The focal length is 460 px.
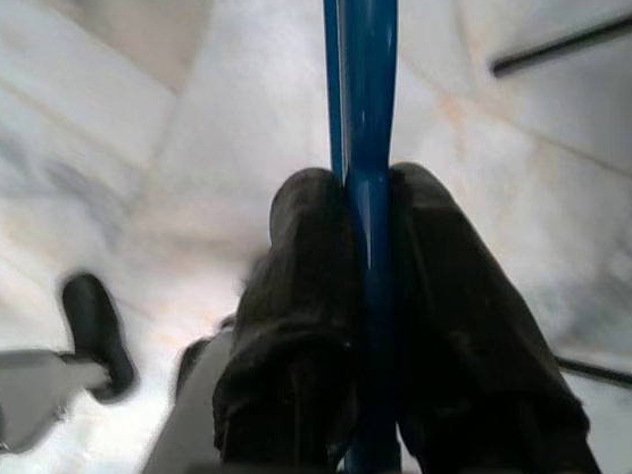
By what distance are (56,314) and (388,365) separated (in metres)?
0.688

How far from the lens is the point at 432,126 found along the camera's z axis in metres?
0.668

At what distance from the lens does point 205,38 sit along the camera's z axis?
0.622 m

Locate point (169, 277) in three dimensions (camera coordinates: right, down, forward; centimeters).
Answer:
(-20.7, 5.7, 64.4)

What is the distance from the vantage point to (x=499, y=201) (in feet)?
2.276

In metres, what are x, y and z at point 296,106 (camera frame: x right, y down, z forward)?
(-0.028, -0.182, 0.641)

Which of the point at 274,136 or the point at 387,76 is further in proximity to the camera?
the point at 274,136

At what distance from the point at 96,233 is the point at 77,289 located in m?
0.079

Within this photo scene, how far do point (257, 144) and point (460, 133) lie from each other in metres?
0.295

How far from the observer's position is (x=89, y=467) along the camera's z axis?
660 millimetres

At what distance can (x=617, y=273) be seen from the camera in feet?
2.411

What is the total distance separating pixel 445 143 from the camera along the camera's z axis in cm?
67.3

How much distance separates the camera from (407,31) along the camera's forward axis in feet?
2.151

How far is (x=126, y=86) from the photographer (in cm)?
61.9

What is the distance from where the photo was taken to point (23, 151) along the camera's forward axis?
0.616 meters

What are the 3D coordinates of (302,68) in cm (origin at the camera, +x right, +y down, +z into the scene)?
(-1.9, -23.3, 63.7)

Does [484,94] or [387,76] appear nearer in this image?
[387,76]

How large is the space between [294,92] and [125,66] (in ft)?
0.762

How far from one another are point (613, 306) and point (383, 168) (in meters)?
0.818

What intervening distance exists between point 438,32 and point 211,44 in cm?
31.8

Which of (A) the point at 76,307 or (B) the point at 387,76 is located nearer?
(B) the point at 387,76
